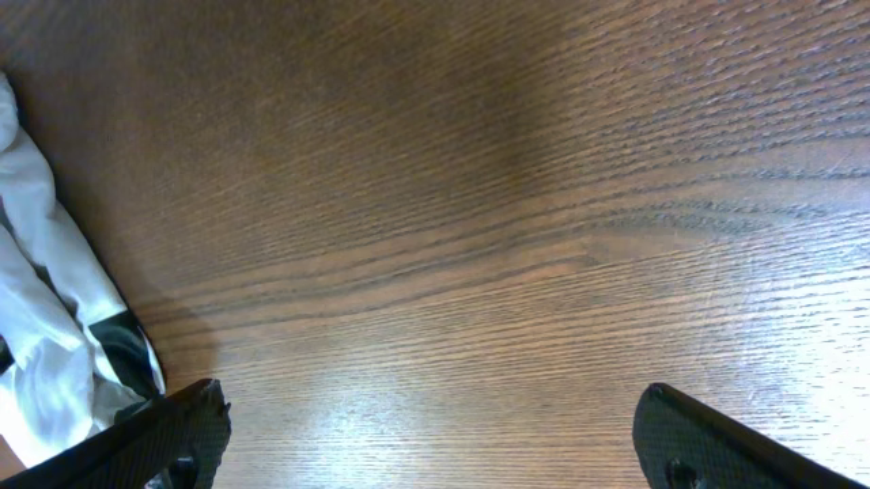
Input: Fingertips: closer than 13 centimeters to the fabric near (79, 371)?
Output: Nope.
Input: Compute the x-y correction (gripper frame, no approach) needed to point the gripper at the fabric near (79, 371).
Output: 20.8 centimeters left and 10.5 centimeters down.
